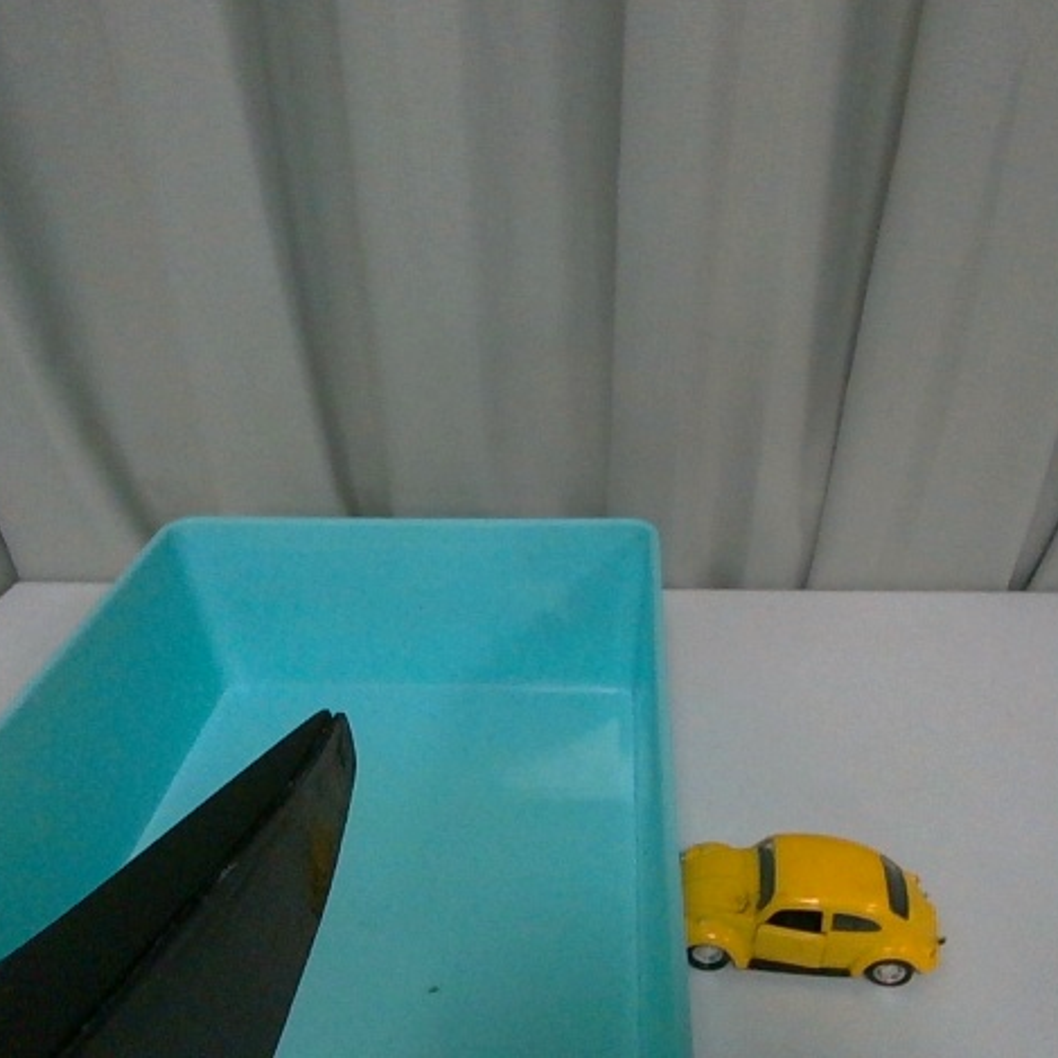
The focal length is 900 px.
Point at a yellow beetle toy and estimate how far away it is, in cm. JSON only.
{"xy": [810, 905], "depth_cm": 33.6}
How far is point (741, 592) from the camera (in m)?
0.581
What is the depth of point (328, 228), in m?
0.453
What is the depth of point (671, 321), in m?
0.467
